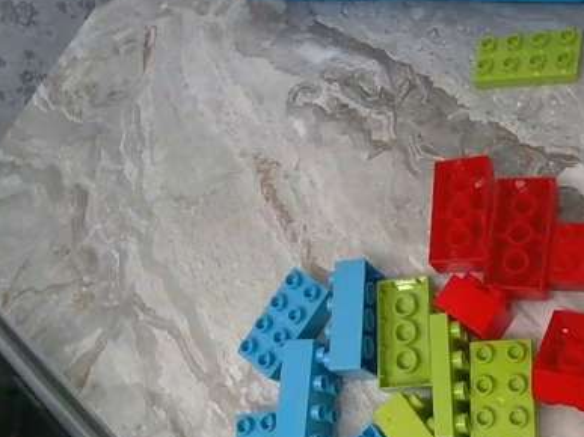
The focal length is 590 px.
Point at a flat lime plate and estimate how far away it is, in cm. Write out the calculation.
Location: (530, 58)
Opposite edges: (474, 63), (579, 55)
Apparent size = sqrt((579 - 474)^2 + (63 - 55)^2) = 105 px
Real size: about 6.3 cm
Distance from the camera = focal length * real size / apparent size = 590 * 6.3 / 105 = 35.4 cm
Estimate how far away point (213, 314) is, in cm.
40.5
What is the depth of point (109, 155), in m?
0.504
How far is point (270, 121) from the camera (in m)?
0.440
